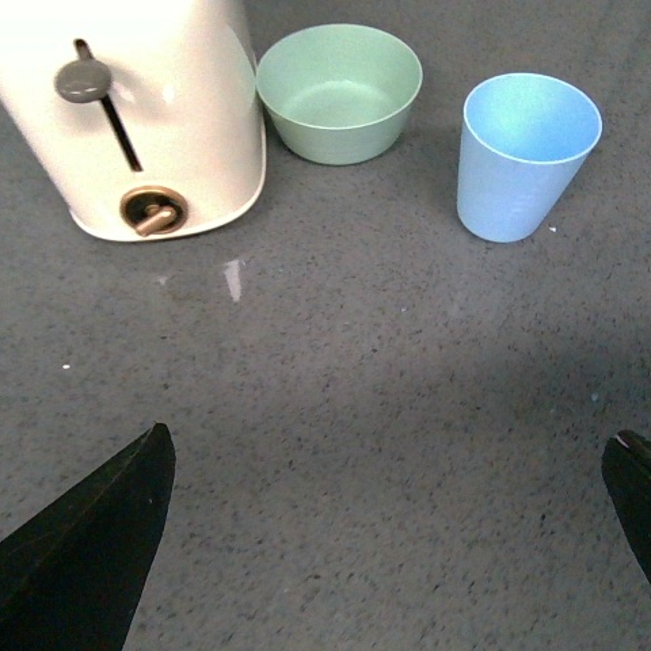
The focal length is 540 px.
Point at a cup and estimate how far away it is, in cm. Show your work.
Location: (530, 128)
Opposite edges: (464, 119), (564, 187)
Size in pixels = sqrt((564 - 464)**2 + (187 - 119)**2) = 121 px
Real size ~ 7.3 cm
Depth = focal length * real size / size in pixels = 540 * 7.3 / 121 = 32.6 cm
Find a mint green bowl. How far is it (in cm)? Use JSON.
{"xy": [338, 84], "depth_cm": 44.5}
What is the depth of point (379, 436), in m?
0.30
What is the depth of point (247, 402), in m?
0.31
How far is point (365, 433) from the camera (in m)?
0.30
